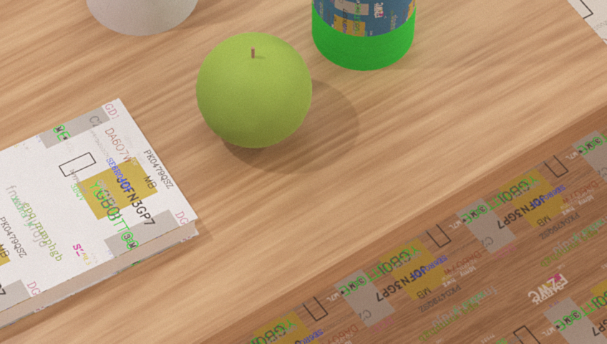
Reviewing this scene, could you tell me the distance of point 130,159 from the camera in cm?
138.8

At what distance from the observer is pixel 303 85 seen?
1.382 m

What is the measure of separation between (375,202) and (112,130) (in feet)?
0.627

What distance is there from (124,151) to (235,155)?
0.081m

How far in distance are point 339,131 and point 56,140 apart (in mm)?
200

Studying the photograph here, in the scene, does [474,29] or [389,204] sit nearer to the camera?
[389,204]

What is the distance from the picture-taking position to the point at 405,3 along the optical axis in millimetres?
1416

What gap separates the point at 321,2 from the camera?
4.668 ft

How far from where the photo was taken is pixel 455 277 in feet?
6.869

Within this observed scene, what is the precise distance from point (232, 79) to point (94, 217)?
132mm

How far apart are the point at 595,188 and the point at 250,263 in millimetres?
870

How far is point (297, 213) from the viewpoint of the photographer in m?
1.389

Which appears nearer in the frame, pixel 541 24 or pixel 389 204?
pixel 389 204

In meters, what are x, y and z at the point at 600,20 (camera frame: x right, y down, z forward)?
(0.221, -0.112, 1.488)

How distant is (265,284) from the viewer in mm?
1355

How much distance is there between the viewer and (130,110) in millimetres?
1439

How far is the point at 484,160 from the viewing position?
55.71 inches

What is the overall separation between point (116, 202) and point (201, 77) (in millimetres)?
105

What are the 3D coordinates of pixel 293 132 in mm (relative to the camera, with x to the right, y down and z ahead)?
(-7, -27, 1399)

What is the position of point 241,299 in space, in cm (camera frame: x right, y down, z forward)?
(-4.2, 8.6, 134.9)
